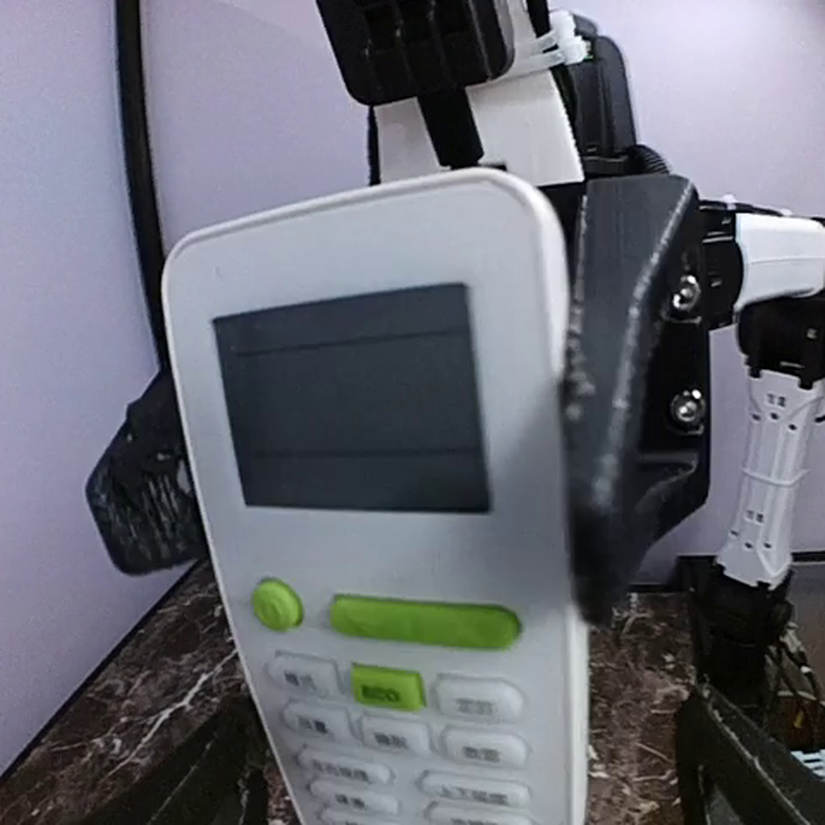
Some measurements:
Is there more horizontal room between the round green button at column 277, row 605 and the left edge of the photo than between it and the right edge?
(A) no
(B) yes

(A) no

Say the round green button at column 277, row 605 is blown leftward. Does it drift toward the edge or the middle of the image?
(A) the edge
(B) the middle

(A) the edge

